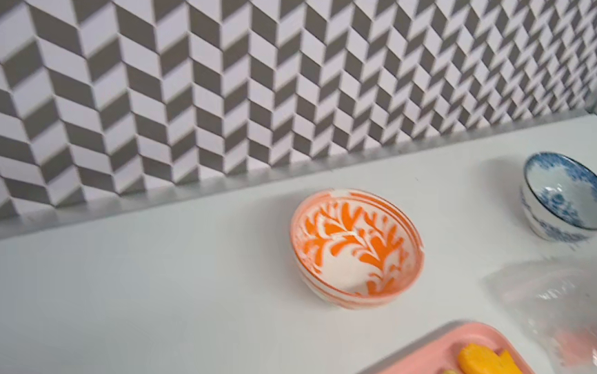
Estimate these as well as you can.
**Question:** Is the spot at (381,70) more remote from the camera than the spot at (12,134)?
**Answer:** Yes.

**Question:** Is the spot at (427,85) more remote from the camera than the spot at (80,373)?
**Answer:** Yes.

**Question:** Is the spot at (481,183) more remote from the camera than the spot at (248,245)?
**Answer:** Yes.

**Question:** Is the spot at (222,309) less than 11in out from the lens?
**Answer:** No.

